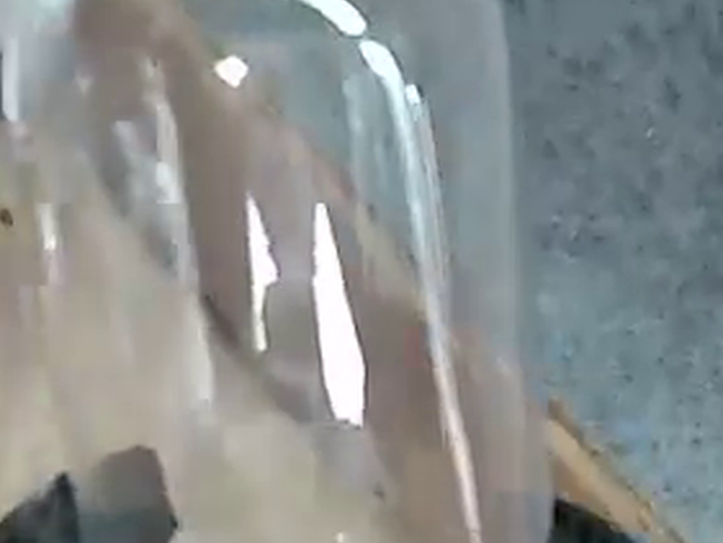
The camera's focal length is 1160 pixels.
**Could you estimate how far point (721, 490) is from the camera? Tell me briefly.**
About 18.6 centimetres.

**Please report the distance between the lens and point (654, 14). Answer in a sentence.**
Its depth is about 21.0 centimetres.

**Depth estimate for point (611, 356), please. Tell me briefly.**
Approximately 18.7 centimetres.

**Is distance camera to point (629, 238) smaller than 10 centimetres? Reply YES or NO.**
NO.

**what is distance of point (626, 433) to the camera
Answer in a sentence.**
The depth is 18.4 centimetres.

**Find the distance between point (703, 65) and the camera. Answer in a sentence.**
It's 21.0 centimetres away.

